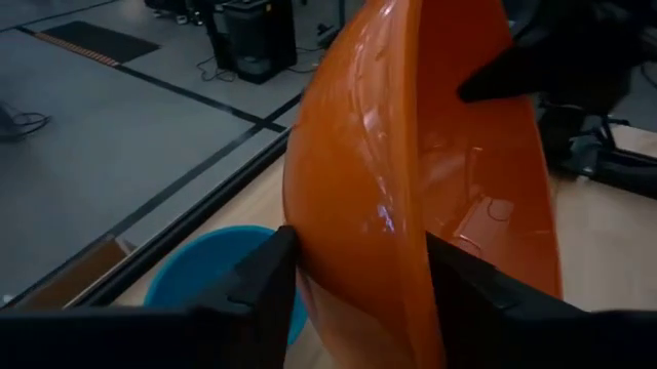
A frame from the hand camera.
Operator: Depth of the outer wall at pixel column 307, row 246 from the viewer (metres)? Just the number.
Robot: 0.095
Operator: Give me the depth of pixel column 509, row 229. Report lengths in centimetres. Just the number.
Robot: 20.5
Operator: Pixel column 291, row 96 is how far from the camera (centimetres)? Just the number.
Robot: 245.0
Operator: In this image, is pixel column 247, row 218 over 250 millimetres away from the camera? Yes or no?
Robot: Yes
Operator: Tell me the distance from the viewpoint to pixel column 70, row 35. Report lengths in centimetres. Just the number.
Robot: 346.9
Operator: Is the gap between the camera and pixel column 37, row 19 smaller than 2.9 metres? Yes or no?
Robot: No
